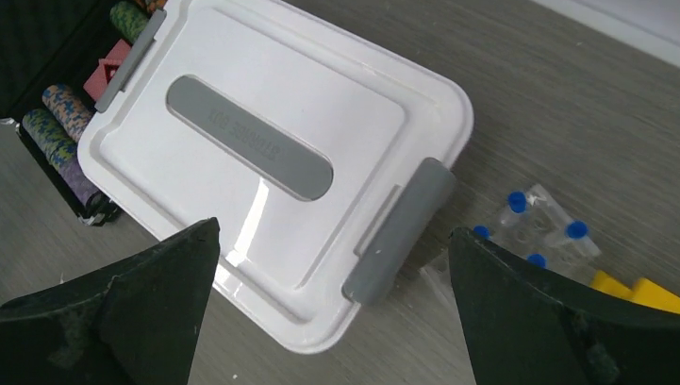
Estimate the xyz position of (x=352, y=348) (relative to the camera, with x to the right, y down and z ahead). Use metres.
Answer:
(0.012, 0.158, 0.413)

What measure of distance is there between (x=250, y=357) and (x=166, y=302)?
37.1cm

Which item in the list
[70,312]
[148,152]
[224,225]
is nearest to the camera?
[70,312]

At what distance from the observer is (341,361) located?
41.4 centimetres

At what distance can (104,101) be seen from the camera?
359 millimetres

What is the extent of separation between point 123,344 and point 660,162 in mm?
440

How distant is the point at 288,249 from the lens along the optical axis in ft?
0.94

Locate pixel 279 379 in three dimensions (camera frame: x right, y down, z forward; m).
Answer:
(-0.063, 0.196, 0.429)

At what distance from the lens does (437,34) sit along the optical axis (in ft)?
1.46

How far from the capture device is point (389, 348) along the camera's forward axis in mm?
403

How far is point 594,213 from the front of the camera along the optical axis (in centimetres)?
37.2

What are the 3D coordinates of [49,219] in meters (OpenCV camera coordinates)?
(-0.401, 0.037, 0.559)

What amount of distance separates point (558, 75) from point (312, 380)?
0.40m

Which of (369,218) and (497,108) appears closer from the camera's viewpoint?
(369,218)

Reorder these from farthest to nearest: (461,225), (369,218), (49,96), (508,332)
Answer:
(49,96), (461,225), (369,218), (508,332)

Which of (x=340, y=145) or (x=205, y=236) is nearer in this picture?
(x=205, y=236)

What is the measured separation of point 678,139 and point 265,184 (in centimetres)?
36.8

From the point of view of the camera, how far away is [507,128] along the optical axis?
1.336 ft

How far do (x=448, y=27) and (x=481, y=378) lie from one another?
411 mm

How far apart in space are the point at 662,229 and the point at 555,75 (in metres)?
0.17

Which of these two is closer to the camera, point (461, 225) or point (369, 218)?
point (369, 218)

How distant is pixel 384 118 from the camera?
283mm

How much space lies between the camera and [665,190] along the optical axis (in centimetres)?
35.9
